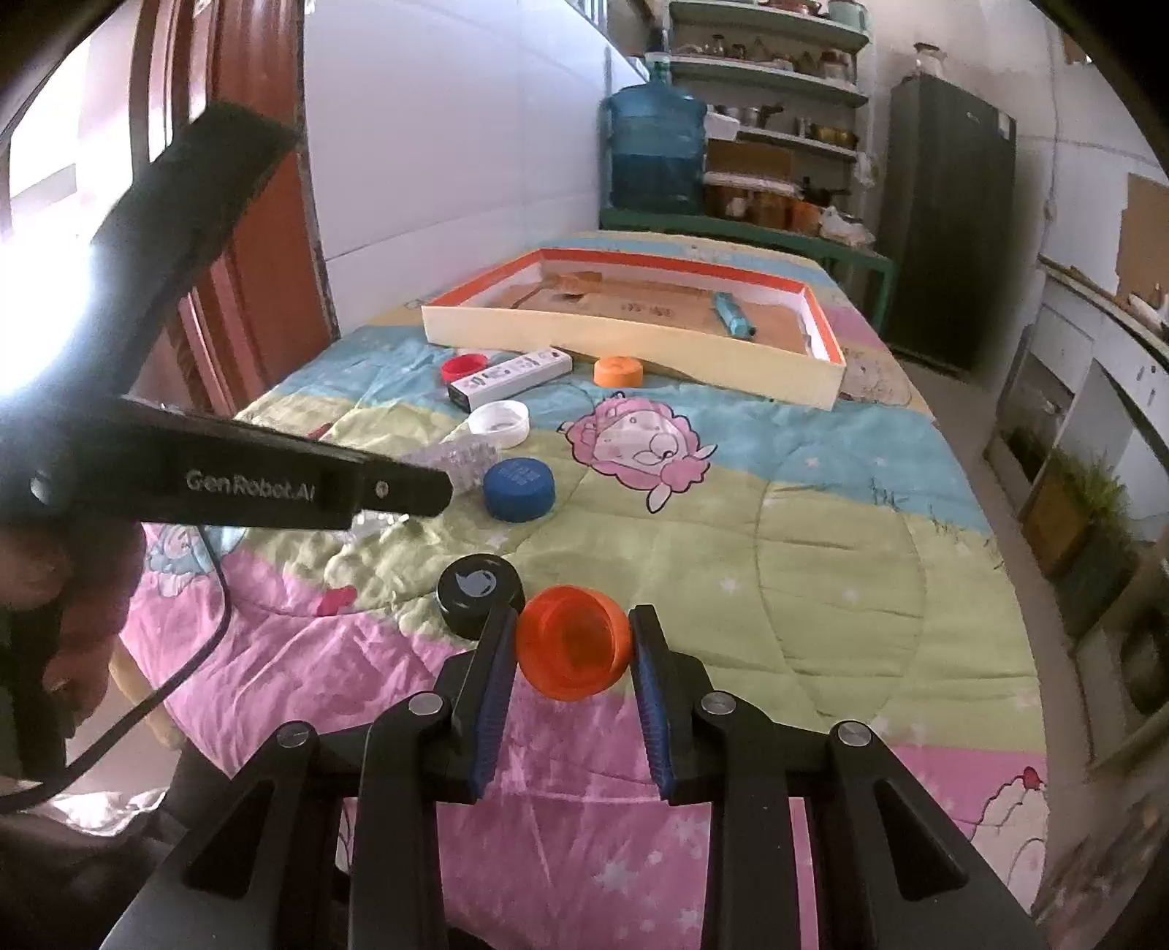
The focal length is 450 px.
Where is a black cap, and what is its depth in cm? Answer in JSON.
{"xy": [481, 582], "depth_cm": 14.8}
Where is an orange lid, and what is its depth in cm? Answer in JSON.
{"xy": [611, 370], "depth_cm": 26.0}
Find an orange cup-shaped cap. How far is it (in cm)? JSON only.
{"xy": [574, 638], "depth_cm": 11.2}
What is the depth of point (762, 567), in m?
0.16
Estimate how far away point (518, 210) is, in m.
0.62
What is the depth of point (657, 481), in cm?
20.1
